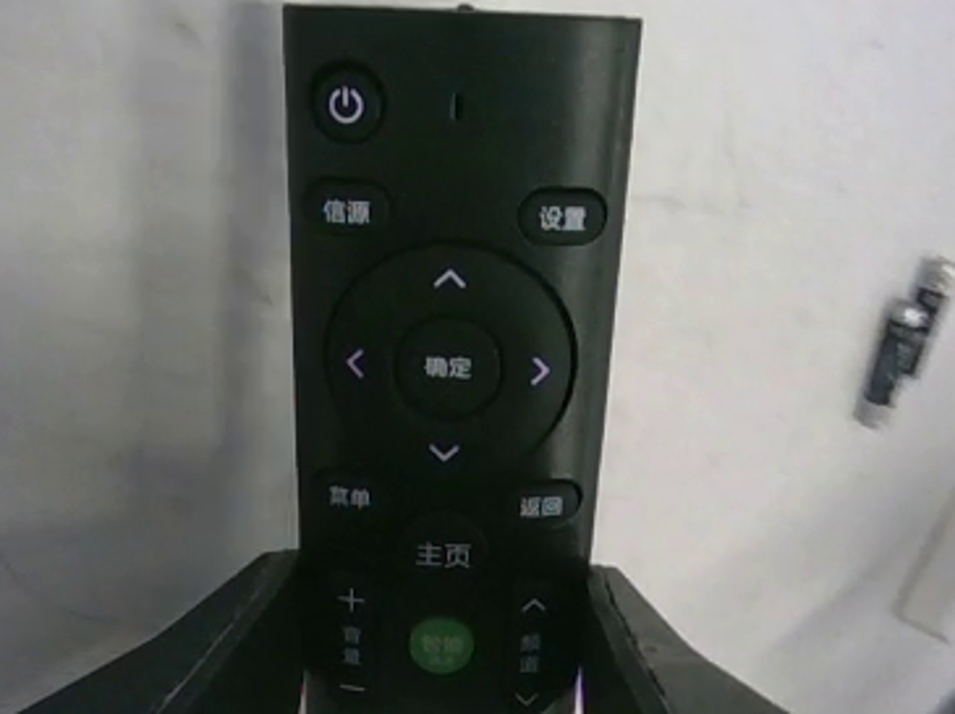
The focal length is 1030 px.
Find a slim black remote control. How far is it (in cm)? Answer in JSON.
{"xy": [459, 139], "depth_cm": 11.6}
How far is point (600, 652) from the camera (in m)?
0.117
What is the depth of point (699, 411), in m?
0.253
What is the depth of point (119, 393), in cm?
13.0
